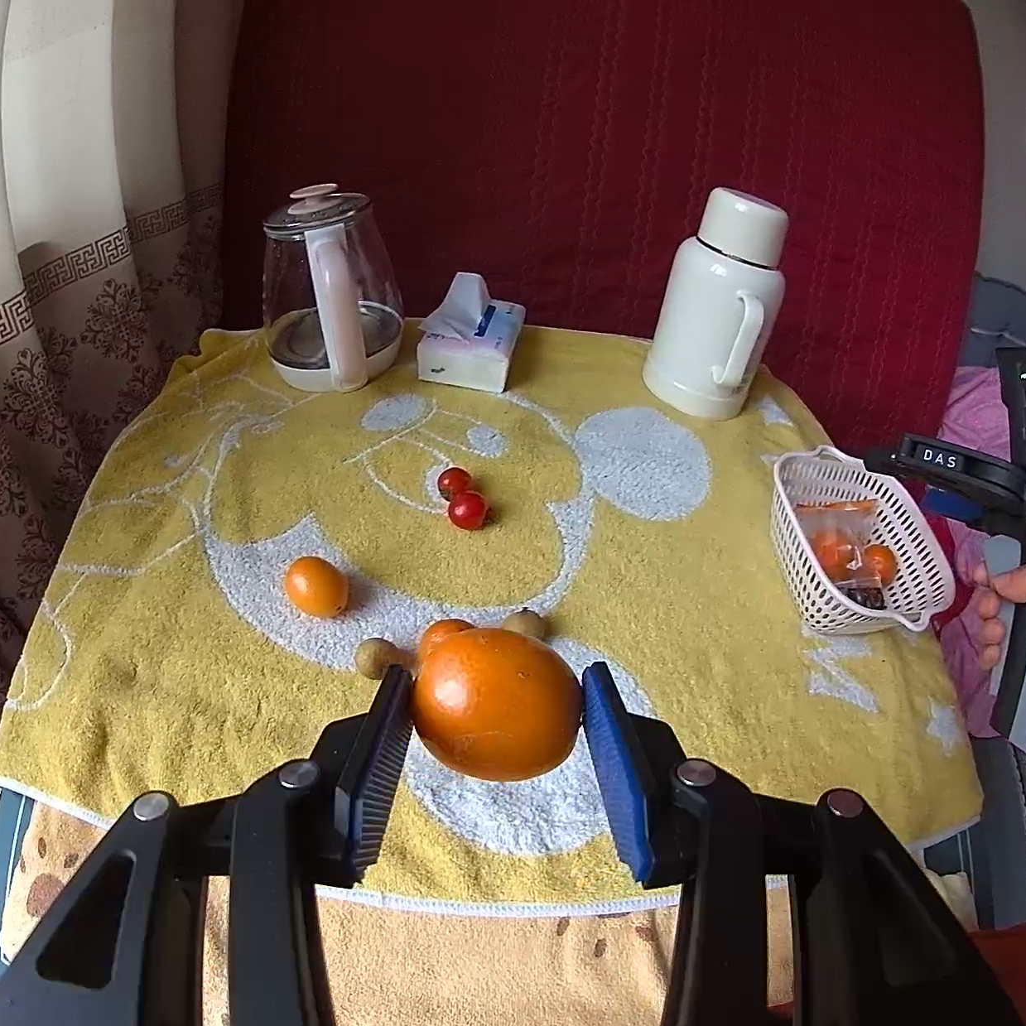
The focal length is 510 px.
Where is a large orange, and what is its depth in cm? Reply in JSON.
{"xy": [494, 693], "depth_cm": 10.4}
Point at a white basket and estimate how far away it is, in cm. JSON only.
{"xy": [821, 476], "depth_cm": 38.3}
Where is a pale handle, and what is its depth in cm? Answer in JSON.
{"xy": [334, 281], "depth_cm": 36.0}
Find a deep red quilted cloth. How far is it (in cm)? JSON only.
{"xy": [545, 147], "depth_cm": 73.5}
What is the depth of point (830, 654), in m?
0.33
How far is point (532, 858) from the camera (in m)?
0.23
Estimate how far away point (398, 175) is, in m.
0.78
